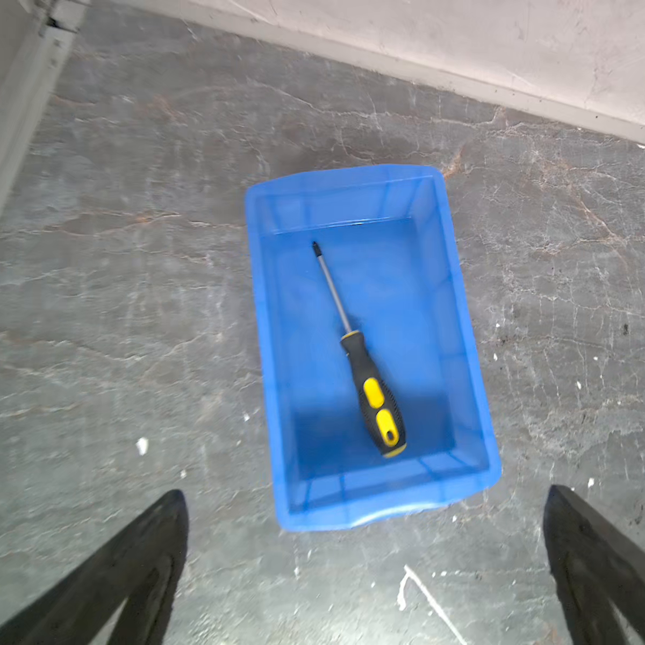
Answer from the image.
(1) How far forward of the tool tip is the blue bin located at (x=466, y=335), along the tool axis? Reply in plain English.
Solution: To be level with the blue bin located at (x=466, y=335), the gripper must still advance 135 mm.
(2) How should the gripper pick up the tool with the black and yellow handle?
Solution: Close the jaws across the middle of its thick handle and lift it straight up so it clears the sides around it.
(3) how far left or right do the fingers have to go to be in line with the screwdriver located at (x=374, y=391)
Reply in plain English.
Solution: The side offset from the fingertips to the screwdriver located at (x=374, y=391) works out to 8 mm to the right.
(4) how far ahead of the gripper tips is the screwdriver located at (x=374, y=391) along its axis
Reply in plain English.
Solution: Ignoring sideways offset, the screwdriver located at (x=374, y=391) is ahead of the fingertips along the gripper's pointing direction by 137 mm.
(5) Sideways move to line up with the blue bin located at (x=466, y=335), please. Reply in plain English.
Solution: Centering the tool tip on the blue bin located at (x=466, y=335) calls for a sideways translation of 65 mm to the right.
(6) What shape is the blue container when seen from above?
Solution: It is roughly rectangular, with slightly curved short ends.
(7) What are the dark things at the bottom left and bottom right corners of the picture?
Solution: They look like the fingers of the gripper that is holding or carrying the camera.
